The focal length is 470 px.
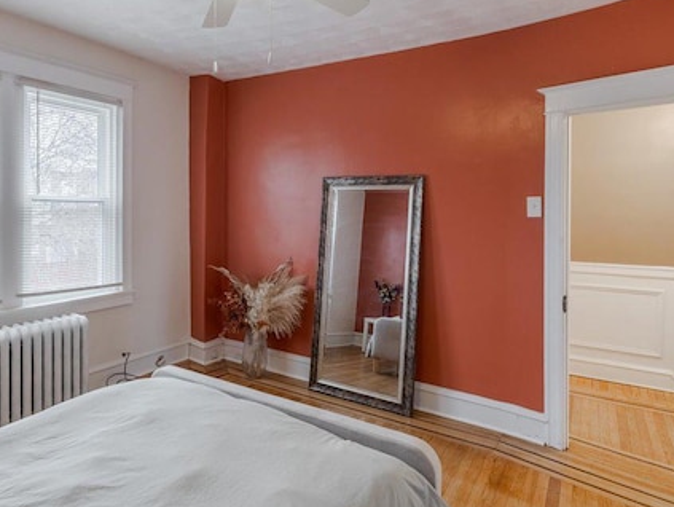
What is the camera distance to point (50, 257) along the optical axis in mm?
2911

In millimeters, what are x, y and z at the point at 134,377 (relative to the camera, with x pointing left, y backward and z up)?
(1602, -3554, -966)

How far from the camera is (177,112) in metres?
3.83

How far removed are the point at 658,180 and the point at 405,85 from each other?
2488mm

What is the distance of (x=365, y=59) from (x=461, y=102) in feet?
2.68

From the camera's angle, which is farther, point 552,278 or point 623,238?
point 623,238

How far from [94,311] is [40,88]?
1.59 m

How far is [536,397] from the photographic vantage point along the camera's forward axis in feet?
10.3

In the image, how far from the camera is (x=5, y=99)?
253 centimetres

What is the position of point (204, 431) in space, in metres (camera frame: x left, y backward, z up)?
(0.46, -1.58, -0.60)

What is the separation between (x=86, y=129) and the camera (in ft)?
10.1

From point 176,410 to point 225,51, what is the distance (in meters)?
2.63

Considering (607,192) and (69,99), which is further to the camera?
(607,192)

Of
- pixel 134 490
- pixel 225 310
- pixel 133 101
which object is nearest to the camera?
pixel 134 490

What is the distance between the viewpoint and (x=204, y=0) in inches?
95.5

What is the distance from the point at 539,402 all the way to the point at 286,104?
280 centimetres

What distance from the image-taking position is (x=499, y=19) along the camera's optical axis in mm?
2906

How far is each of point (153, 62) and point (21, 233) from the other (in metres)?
1.71

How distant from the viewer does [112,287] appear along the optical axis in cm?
337

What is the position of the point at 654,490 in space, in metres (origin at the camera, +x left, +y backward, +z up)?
(-1.54, -2.69, -1.16)

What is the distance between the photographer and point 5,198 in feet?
8.50

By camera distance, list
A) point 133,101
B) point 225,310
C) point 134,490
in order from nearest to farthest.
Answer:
point 134,490 < point 133,101 < point 225,310

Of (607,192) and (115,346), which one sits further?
(607,192)
